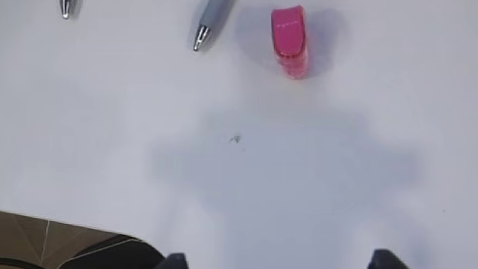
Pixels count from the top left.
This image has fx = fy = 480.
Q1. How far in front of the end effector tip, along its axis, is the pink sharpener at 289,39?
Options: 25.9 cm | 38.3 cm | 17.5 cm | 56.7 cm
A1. 17.5 cm

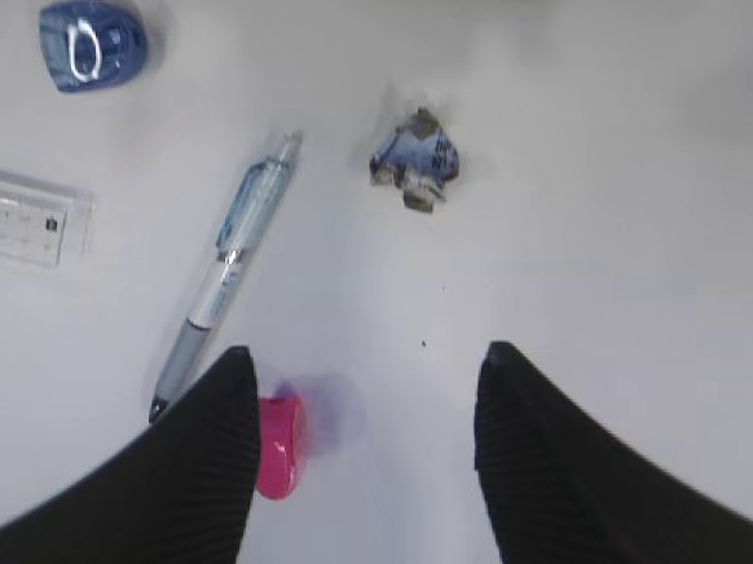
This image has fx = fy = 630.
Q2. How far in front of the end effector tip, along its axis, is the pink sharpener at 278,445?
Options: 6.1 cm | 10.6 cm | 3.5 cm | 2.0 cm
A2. 10.6 cm

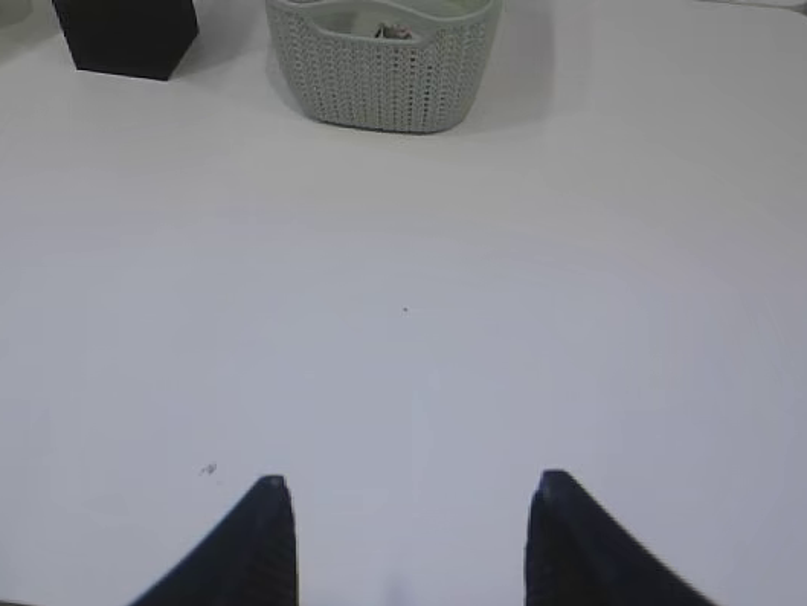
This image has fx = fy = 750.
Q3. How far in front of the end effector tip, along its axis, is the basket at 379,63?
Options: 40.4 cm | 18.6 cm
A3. 40.4 cm

